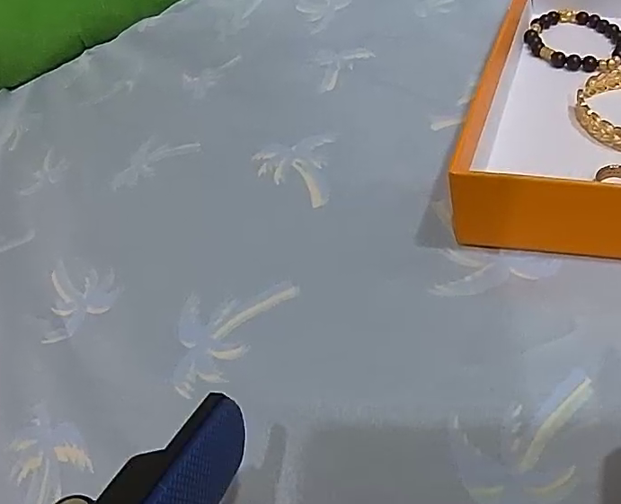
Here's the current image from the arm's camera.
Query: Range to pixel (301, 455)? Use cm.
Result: Roughly 14.7cm
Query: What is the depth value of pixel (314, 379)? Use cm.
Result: Roughly 16.3cm
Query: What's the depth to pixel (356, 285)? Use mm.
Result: Roughly 185mm
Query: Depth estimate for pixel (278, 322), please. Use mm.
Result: Roughly 184mm
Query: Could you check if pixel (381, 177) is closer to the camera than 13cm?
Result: No
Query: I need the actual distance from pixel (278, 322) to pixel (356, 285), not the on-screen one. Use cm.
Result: Roughly 2.9cm
